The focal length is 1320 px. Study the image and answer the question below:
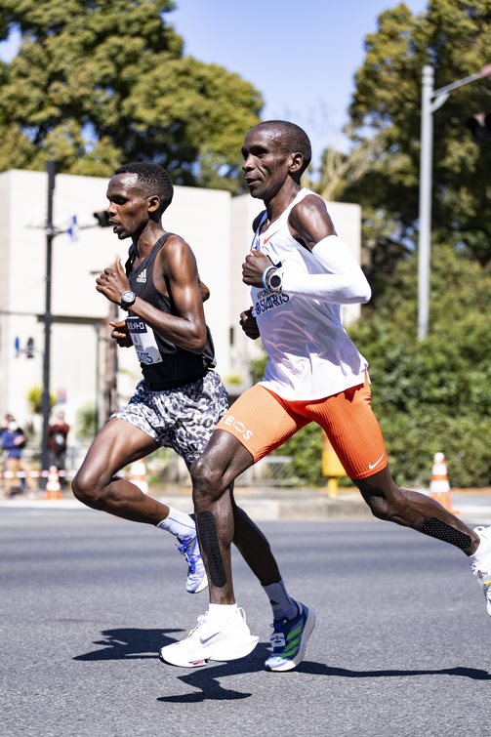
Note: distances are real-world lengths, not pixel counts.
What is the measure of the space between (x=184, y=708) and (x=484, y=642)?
7.03ft

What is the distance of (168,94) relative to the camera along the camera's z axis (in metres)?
46.3

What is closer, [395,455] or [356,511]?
[356,511]

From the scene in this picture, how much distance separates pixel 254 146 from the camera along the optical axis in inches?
209

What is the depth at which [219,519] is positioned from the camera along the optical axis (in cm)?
508

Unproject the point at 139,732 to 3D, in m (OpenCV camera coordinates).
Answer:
(-0.35, 1.20, 4.37)

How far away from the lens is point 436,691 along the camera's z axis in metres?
5.16

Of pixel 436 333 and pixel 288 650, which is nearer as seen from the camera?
pixel 288 650

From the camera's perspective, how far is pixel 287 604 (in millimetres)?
5586

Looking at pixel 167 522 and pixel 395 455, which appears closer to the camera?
pixel 167 522

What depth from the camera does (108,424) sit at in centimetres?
568

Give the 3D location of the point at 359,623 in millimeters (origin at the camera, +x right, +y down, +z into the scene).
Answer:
(616, 1375, 7145)

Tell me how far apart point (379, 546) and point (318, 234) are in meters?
7.93

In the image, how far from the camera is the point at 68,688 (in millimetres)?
5109

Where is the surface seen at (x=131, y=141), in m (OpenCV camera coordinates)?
(-4.13, -8.23, 47.91)

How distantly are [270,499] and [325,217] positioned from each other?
16.7 metres

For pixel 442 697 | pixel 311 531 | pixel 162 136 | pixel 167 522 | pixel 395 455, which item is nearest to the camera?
pixel 442 697

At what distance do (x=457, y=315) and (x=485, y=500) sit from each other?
53.9 feet

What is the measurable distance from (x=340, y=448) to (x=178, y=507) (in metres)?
14.6

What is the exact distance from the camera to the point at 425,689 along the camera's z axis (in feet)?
17.1

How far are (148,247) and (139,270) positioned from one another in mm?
134

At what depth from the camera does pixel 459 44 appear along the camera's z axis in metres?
40.2

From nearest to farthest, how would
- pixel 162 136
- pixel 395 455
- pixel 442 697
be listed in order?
pixel 442 697 → pixel 395 455 → pixel 162 136
